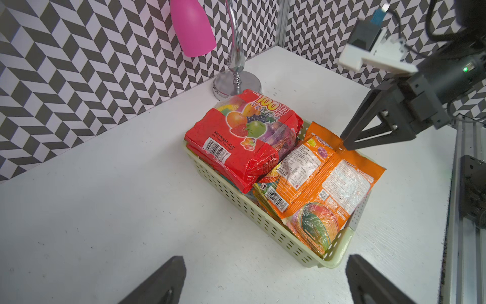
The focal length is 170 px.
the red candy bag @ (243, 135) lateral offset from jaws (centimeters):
left 1.8
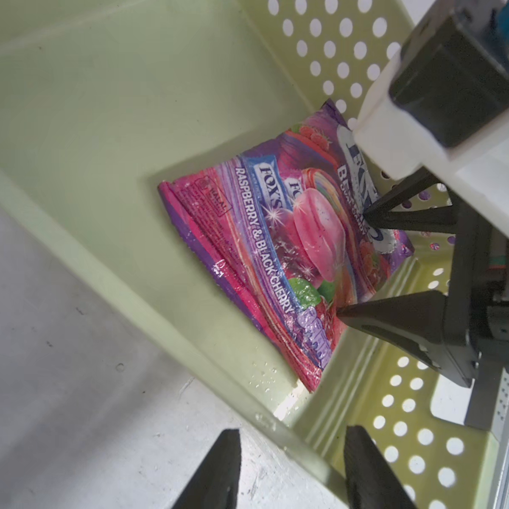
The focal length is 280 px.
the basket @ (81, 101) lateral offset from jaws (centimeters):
left 9.8
